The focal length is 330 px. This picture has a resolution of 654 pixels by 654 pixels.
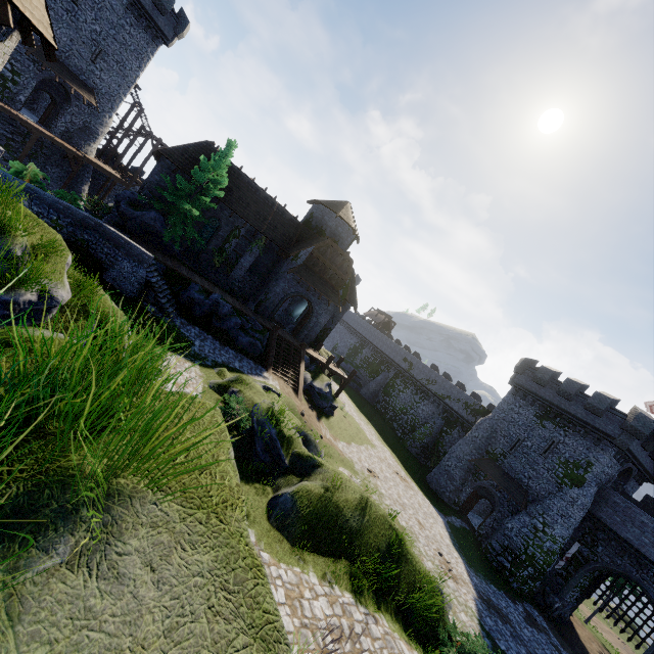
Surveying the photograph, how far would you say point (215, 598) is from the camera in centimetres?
162

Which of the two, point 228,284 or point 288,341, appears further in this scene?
point 228,284

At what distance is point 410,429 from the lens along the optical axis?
149 ft

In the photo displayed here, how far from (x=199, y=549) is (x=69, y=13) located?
42.4 meters

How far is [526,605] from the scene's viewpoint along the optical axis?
971 inches

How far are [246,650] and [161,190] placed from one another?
26.8 m

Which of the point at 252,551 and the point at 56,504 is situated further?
the point at 252,551

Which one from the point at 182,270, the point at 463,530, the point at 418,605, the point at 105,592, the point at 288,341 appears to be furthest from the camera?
the point at 463,530

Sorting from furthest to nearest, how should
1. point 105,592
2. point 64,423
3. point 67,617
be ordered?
point 64,423, point 105,592, point 67,617

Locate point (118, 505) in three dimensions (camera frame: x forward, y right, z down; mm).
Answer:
(1710, -1093, 932)

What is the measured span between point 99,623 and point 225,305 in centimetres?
2299

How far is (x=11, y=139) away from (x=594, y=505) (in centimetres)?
5899

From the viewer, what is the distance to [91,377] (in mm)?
1950

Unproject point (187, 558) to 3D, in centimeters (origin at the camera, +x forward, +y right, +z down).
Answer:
(170, -73, 121)

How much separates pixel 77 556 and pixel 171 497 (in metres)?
0.53

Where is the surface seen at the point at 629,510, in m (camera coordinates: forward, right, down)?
(25.84, 23.95, 14.50)

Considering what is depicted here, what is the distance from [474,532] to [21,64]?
56.2 m

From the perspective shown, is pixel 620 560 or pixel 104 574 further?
pixel 620 560

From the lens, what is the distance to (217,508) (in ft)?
6.87

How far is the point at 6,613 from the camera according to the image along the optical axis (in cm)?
116

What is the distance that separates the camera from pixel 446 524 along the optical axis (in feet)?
90.5

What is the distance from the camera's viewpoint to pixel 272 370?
2425 centimetres

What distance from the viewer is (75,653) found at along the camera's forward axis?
3.89 ft
